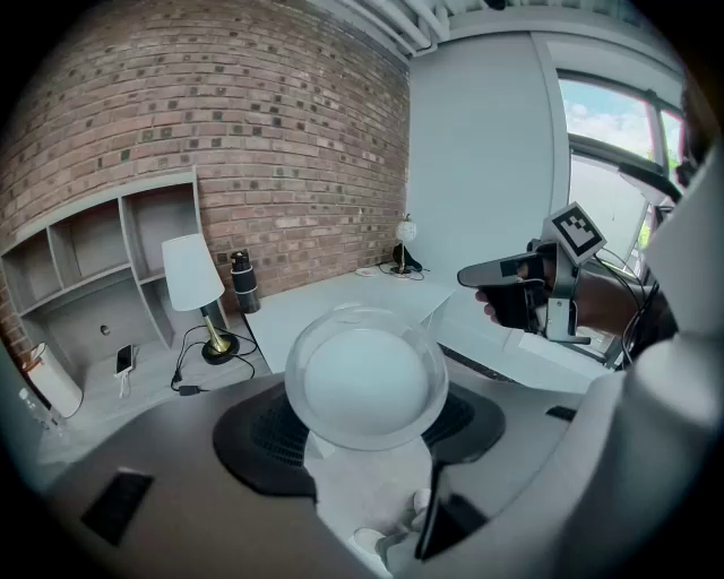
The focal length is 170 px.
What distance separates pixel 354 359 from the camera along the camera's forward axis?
0.234 ft

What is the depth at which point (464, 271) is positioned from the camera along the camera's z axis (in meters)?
0.223

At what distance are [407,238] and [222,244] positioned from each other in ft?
3.035

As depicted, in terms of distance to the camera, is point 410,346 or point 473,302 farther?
point 473,302

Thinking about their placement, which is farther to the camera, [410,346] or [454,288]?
[454,288]

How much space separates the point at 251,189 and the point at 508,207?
4.709 ft

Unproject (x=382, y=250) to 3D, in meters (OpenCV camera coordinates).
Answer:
(0.167, -0.278, 1.323)

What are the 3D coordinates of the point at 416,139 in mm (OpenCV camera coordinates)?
(447, -1187, 1100)

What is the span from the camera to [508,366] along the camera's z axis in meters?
1.024

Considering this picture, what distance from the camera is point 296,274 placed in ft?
2.847

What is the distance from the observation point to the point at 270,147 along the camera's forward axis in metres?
0.560

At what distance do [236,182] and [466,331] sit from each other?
171.8 centimetres

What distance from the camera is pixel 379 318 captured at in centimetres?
7.9

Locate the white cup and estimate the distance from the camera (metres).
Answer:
(365, 380), 0.066 metres

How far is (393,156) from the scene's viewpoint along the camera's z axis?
1069 mm

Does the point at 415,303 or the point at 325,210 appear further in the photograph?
the point at 325,210

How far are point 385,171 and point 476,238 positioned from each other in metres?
0.798

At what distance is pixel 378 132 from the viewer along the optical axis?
2.969 ft
